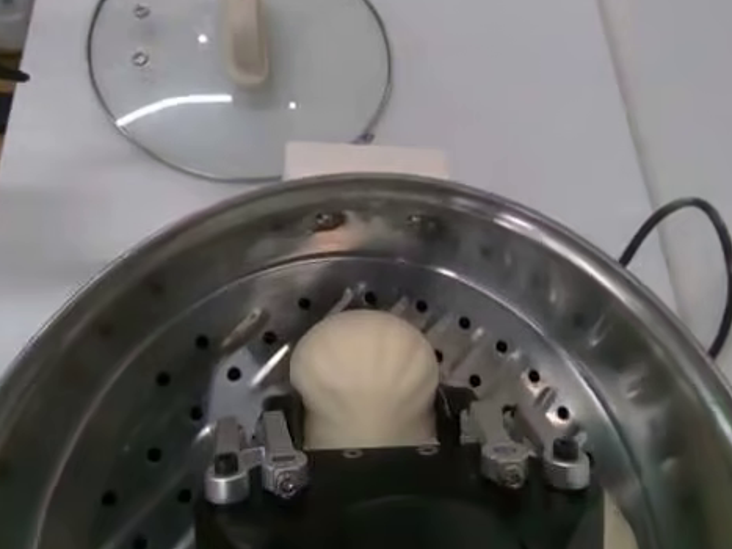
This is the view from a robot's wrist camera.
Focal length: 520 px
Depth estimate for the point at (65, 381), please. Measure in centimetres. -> I'd say 18.7cm.
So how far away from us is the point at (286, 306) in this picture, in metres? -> Depth: 0.259m.
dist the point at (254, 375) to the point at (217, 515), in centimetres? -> Approximately 11.5cm.
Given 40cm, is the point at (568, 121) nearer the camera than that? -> no
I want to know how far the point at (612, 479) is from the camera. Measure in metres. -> That's 0.242m.
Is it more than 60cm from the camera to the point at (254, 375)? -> no
